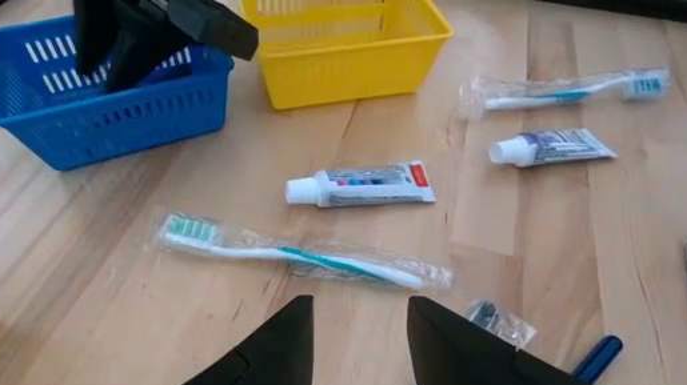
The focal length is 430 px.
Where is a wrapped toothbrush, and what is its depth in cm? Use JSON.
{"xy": [299, 253], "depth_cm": 26.2}
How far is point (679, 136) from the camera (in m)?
0.345
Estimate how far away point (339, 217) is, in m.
0.289
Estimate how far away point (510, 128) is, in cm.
34.4
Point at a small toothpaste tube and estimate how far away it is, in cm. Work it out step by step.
Pixel: (359, 185)
Opposite edges: (285, 188), (428, 182)
Size in the image = sqrt((428 - 285)^2 + (188 - 182)^2) = 143 px
Physical size ≈ 10.1 cm
Depth = focal length * physical size / size in the image = 430 * 10.1 / 143 = 30.4 cm
